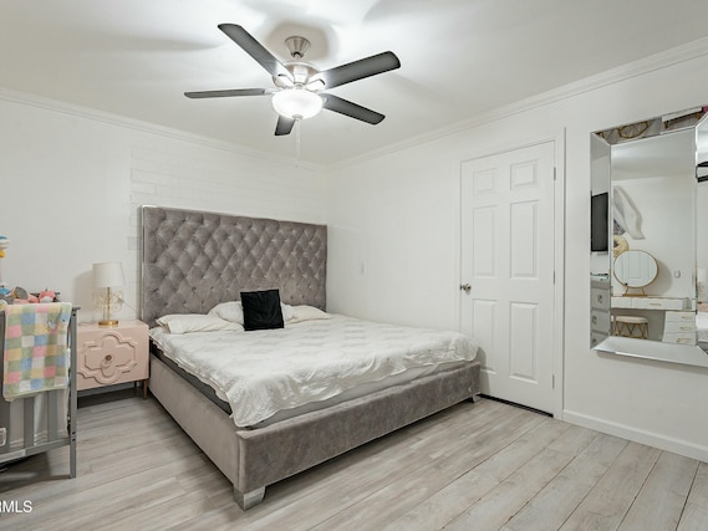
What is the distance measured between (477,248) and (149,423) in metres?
3.04

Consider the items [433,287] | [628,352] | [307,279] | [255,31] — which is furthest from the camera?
[307,279]

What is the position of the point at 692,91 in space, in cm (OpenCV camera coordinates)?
(211, -109, 238)

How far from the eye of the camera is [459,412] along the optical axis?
9.94 feet

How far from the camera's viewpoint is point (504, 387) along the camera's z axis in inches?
127

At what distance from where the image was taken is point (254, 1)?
1.90 m

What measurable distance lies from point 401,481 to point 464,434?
0.79 m

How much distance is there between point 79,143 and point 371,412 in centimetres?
334

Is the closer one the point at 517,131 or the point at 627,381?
the point at 627,381

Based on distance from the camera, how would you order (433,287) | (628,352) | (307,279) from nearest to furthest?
(628,352) < (433,287) < (307,279)

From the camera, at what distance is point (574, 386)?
9.27ft

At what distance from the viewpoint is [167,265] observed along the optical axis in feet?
11.6

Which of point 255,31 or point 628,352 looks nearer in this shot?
point 255,31

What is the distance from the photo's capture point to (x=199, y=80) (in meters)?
2.69

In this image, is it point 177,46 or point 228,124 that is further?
point 228,124

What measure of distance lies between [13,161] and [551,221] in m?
4.33

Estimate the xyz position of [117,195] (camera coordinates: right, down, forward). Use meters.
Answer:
(-2.23, -0.65, 3.39)

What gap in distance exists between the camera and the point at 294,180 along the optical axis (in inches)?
185

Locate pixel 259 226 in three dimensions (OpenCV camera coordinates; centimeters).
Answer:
(-110, -44, 421)

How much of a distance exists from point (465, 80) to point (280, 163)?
2513mm

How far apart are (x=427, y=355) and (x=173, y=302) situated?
2.46 m

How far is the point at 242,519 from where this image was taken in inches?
66.5

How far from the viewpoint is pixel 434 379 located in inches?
110
